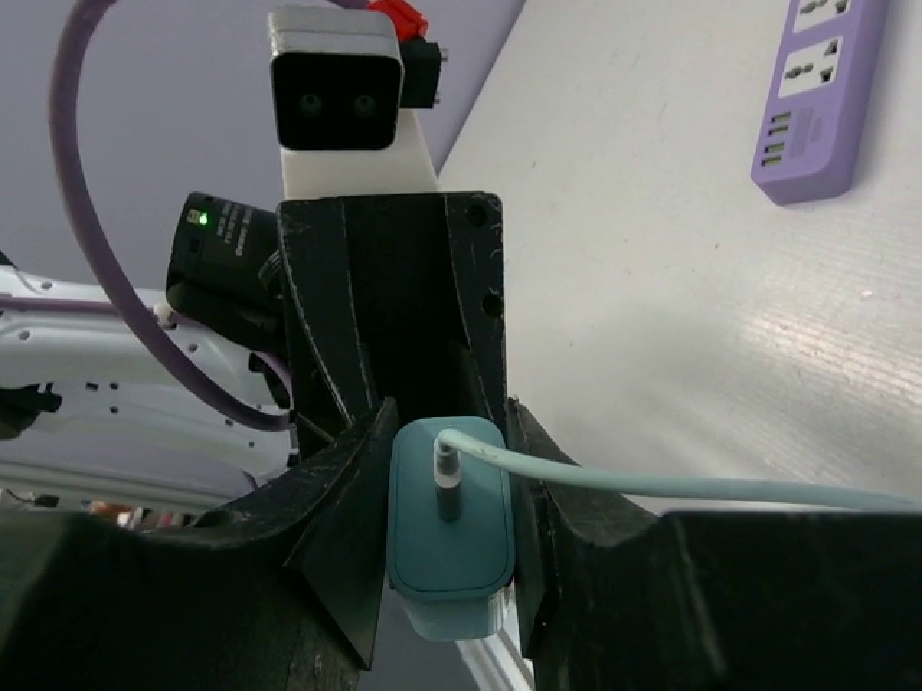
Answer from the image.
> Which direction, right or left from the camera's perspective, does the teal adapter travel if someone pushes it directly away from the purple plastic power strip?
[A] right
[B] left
B
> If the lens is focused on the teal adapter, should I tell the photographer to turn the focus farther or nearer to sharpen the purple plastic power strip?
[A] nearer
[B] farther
B
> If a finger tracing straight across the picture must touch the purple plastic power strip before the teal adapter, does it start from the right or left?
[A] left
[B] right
B
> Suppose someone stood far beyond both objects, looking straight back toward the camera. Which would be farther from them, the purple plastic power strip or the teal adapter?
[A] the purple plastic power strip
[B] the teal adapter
B
